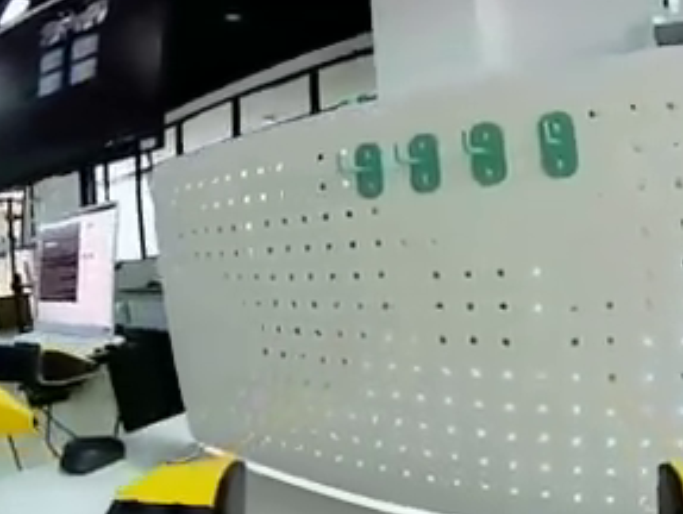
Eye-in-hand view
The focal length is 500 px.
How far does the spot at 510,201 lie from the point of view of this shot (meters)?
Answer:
0.333 meters.
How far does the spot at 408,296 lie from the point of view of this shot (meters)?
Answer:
0.396 meters.
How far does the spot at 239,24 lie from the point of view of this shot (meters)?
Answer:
3.649 meters.
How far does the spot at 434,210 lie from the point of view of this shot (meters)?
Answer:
0.371 meters.
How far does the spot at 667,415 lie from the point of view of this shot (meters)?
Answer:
0.279 meters.
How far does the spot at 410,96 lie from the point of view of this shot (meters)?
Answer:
0.371 meters.
